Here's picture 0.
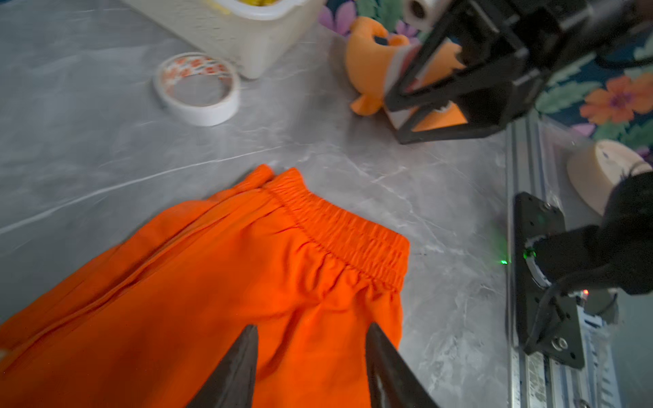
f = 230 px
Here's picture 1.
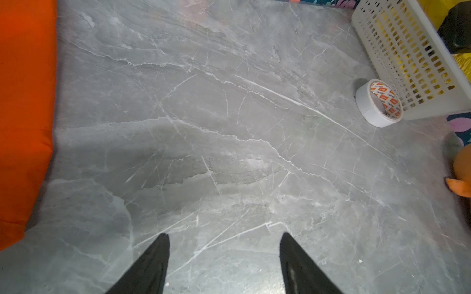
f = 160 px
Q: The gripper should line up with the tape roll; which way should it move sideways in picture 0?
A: Left
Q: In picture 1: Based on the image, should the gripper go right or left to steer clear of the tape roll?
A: Left
